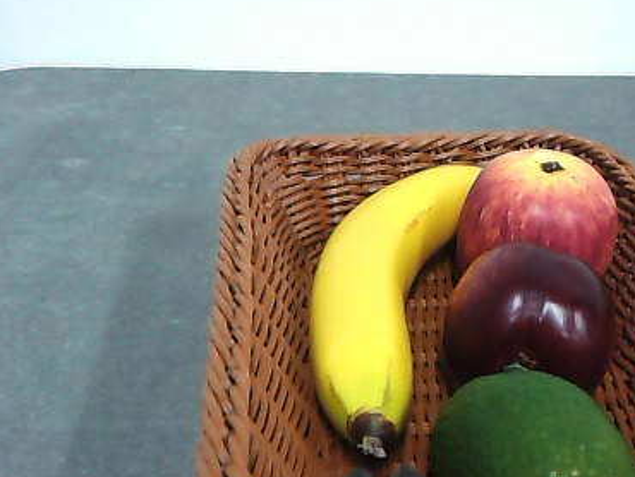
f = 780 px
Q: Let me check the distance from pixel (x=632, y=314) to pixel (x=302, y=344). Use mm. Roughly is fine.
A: It's about 139 millimetres.
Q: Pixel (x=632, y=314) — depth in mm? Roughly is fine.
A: 317 millimetres or so.
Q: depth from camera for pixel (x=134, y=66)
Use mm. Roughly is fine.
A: Close to 705 millimetres.
